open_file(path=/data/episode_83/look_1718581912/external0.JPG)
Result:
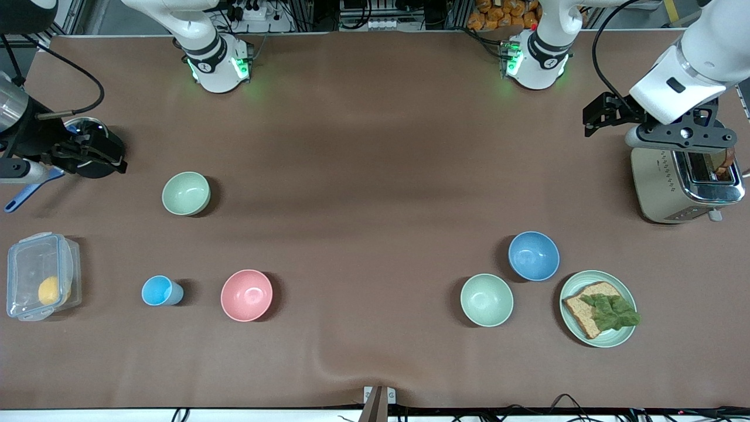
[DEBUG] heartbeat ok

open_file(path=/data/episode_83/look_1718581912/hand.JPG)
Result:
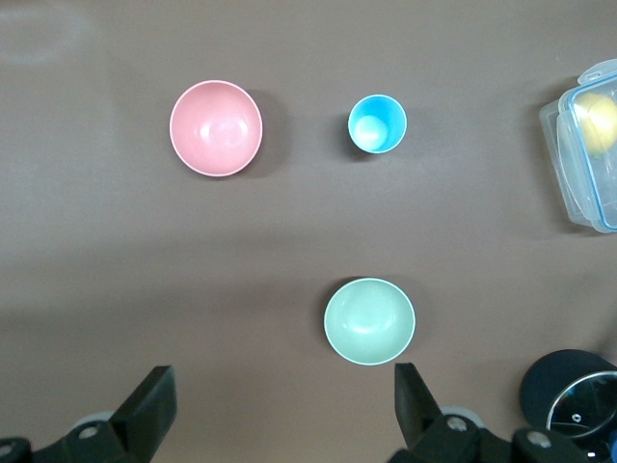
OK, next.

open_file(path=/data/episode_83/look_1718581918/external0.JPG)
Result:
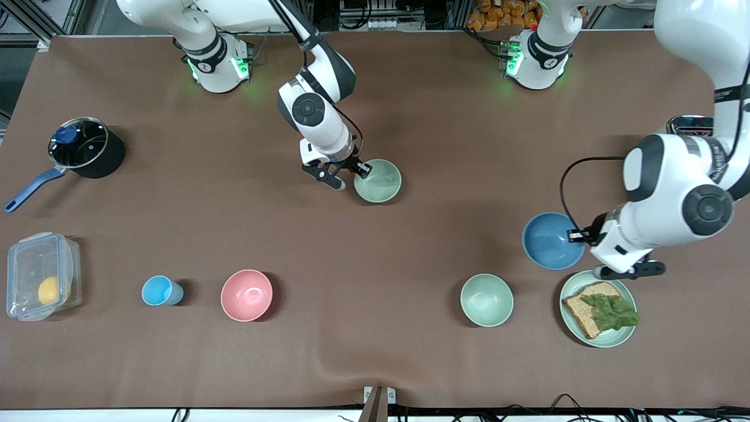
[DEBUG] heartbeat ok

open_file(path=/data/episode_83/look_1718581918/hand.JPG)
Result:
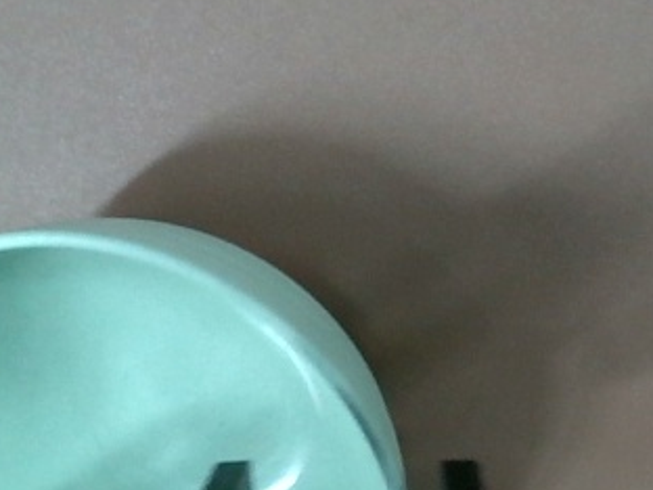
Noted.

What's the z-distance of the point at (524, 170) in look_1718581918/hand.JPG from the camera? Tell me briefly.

Roughly 18.1cm.

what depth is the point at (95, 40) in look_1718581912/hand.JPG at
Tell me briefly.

Approximately 57.1cm.

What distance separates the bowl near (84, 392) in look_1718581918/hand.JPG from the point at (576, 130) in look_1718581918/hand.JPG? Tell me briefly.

I get 12.9cm.

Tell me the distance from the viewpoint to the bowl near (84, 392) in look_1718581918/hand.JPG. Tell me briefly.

19.7cm or so.

